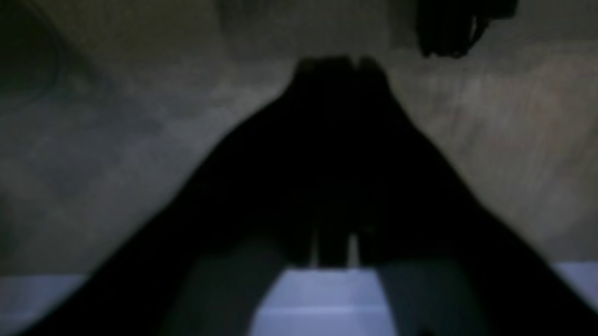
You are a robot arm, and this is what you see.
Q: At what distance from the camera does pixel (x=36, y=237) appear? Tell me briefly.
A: Close to 111 centimeters.
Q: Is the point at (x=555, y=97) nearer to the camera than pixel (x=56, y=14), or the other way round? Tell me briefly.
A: Looks like pixel (x=56, y=14).
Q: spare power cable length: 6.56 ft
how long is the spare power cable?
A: 6.56 ft
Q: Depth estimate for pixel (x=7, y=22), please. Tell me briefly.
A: The camera is 72 centimeters from pixel (x=7, y=22).
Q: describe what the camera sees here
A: A dark, blurry shape that widens toward the bottom sits in front of a dim grey-brown surface, with a pale bluish strip along the bottom and a small black object at the top edge.
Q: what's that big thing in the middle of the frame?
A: a dark, blurry tapering shape
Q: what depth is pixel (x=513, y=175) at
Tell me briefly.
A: That's 96 centimeters.
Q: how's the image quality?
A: dark and blurry
